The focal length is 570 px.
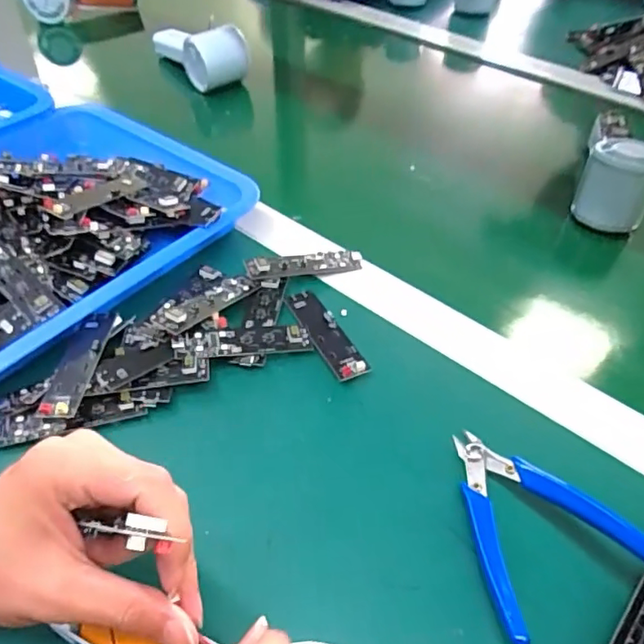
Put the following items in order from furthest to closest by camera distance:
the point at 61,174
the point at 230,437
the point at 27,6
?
the point at 27,6
the point at 61,174
the point at 230,437

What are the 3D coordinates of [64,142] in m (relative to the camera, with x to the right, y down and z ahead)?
(-0.254, -0.172, 0.576)

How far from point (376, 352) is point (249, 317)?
0.303ft

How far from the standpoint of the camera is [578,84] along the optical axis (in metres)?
0.713

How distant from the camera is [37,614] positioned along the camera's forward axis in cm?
20.6

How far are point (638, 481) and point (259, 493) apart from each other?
220mm

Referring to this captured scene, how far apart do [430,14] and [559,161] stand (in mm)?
502

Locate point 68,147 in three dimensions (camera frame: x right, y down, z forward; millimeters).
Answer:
(-252, -169, 578)

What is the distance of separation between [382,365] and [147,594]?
0.721ft

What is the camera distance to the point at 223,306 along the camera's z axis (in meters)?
0.404

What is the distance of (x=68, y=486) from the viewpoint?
0.688 ft

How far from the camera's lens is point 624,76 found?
0.692 m

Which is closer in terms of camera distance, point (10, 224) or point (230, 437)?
point (230, 437)

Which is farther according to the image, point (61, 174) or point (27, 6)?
point (27, 6)

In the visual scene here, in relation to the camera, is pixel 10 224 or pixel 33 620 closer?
pixel 33 620

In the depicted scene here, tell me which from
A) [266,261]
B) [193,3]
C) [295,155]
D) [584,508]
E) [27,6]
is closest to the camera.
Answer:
[584,508]

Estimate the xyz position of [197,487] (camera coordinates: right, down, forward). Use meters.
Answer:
(-0.072, 0.096, 0.316)

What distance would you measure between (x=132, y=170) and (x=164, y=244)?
11.8 centimetres

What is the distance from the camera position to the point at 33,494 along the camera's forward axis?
0.210 m

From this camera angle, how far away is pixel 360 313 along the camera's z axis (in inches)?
16.76

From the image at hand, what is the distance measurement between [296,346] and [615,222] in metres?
0.300

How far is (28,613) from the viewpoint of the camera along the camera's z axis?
0.206 metres

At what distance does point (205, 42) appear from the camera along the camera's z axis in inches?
27.07
